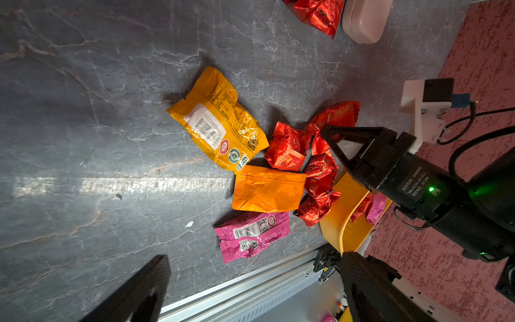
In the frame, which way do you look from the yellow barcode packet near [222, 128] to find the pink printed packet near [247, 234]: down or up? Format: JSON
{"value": "down"}
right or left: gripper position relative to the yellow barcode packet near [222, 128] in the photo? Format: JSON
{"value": "right"}
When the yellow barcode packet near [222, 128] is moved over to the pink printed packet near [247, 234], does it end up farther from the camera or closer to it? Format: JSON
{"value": "farther"}
